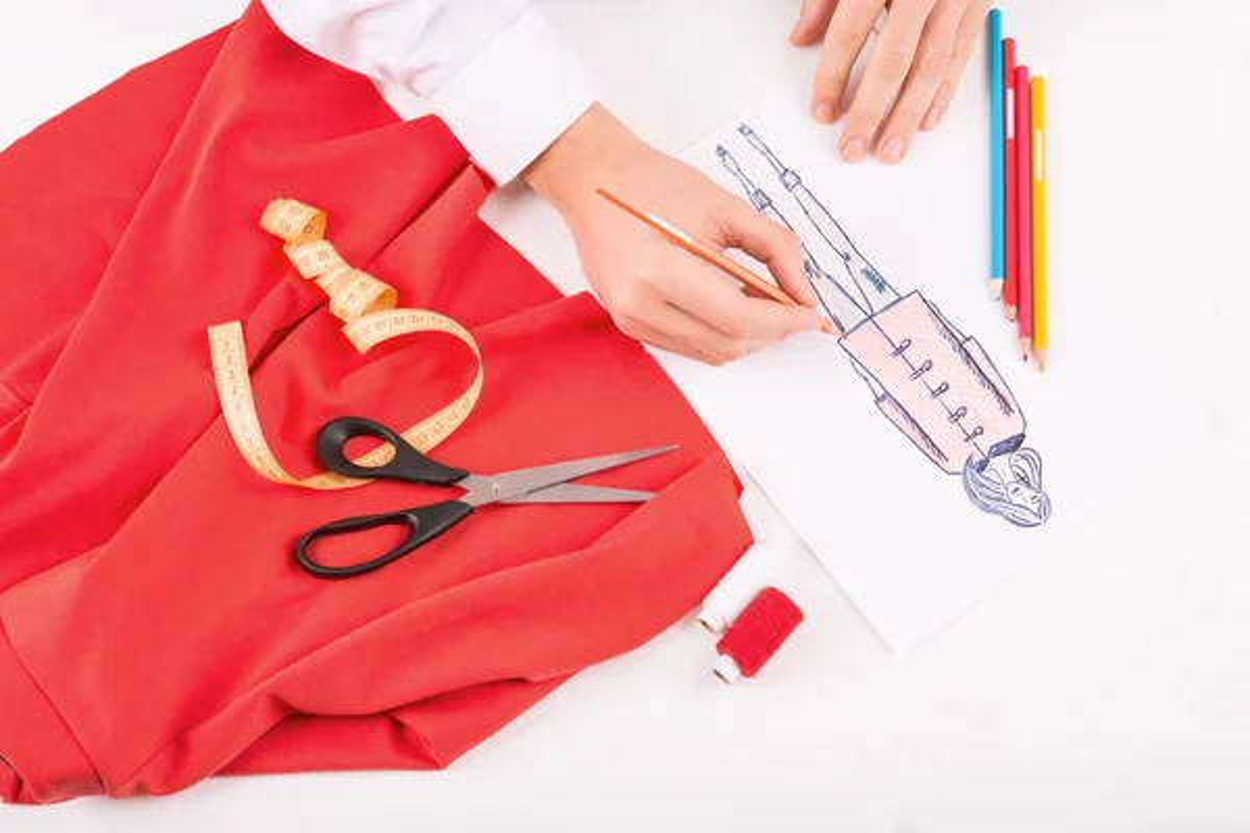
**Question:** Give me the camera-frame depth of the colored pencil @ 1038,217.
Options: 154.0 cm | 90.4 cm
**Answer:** 90.4 cm

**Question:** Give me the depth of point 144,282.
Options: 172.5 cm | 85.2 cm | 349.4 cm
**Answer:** 85.2 cm

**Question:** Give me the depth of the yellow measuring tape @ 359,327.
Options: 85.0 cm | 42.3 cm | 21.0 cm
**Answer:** 85.0 cm

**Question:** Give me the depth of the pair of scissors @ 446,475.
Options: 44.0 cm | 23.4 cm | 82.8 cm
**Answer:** 82.8 cm

